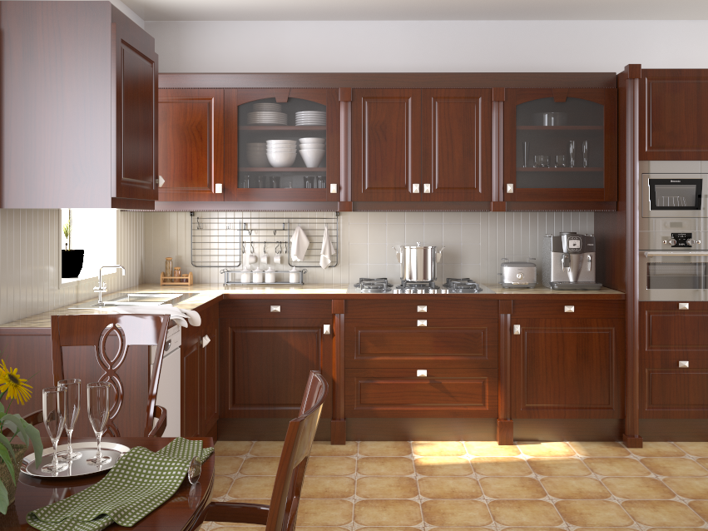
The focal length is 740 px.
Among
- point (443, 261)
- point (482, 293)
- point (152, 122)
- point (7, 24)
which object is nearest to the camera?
point (7, 24)

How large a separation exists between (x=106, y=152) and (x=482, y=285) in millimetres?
2451

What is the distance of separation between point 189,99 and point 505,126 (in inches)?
69.8

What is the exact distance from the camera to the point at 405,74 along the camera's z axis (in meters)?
4.05

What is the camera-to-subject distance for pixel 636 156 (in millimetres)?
3850

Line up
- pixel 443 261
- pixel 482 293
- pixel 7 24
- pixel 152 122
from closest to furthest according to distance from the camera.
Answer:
pixel 7 24 < pixel 152 122 < pixel 482 293 < pixel 443 261

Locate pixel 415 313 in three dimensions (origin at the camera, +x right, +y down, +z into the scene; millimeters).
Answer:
(334, 257, 4005)

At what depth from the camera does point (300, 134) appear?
4.08 metres

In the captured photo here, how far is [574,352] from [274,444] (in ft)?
5.56

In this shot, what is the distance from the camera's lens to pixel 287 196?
4098 mm

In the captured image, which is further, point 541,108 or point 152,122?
point 541,108

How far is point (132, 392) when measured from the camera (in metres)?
2.79

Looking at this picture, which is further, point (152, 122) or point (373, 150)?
point (373, 150)

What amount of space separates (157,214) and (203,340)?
1.30m

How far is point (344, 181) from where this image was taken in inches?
160

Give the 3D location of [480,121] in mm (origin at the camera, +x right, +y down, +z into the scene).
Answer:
(706, -801, 4050)

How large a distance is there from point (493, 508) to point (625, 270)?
1.57m

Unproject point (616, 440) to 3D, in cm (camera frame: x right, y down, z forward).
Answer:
(143, 95, 405)

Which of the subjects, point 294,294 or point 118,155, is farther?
point 294,294

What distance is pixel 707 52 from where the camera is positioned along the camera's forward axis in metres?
4.44

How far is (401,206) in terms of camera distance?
4103 millimetres

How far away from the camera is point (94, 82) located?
2.74 meters

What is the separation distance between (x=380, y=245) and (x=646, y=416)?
1790 mm
